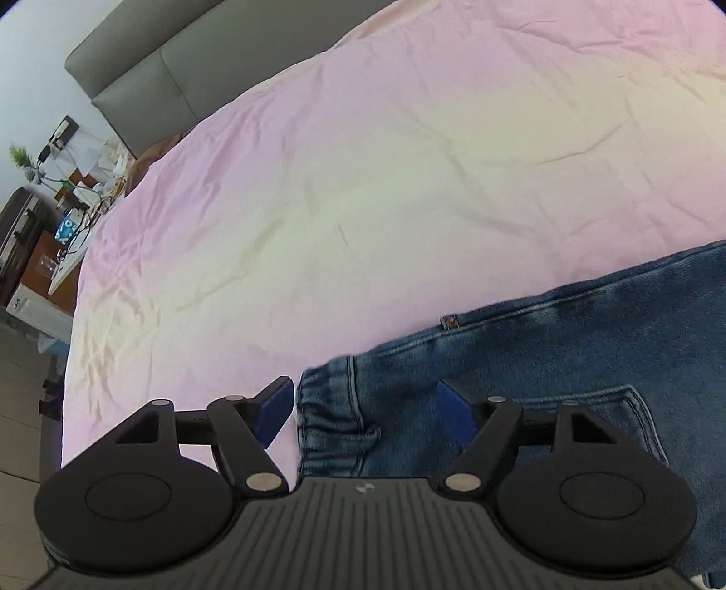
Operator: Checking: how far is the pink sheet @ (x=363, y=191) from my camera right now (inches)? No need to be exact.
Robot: 13 inches
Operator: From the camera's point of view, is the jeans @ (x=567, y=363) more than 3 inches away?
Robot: yes
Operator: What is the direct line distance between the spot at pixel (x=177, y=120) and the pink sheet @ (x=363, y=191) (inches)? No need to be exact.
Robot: 30 inches
